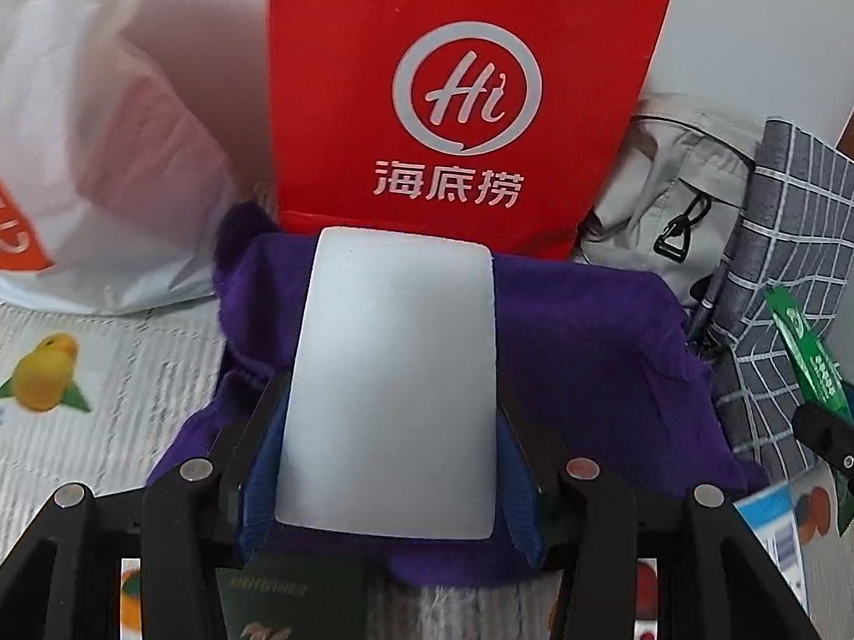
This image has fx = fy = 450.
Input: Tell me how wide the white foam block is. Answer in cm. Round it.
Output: 5 cm
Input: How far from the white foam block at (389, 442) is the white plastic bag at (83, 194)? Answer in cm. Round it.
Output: 18 cm
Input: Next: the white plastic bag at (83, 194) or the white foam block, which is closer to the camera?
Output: the white foam block
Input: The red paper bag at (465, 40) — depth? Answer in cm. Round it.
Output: 21 cm
